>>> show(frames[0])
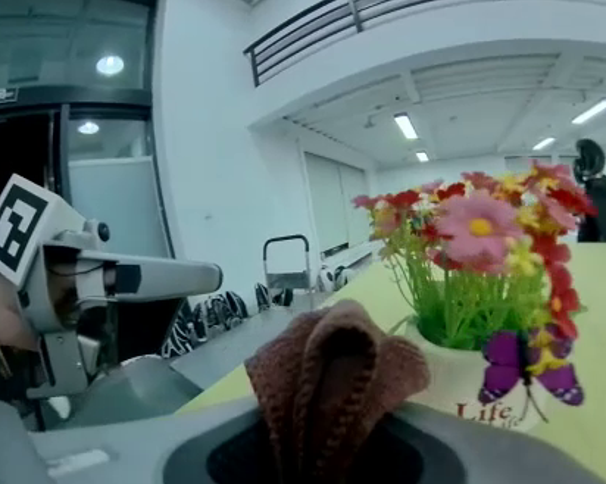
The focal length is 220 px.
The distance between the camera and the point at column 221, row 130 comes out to 2.58 m.
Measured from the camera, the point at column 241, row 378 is 0.24 m away.
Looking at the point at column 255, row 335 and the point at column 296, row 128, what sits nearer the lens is the point at column 255, row 335.
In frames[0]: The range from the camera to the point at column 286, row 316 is 1.87 m.
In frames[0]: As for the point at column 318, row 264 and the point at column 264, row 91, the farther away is the point at column 318, row 264.
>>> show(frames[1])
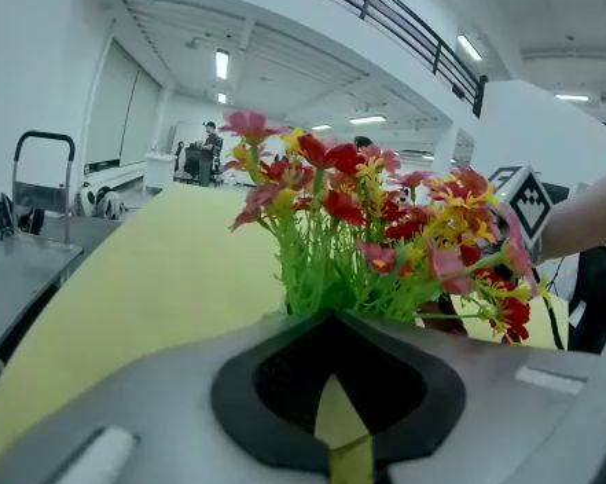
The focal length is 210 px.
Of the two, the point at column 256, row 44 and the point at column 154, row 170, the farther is the point at column 154, row 170.
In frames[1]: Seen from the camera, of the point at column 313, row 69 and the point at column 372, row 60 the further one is the point at column 313, row 69.
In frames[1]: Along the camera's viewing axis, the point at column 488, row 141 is 2.71 m out.
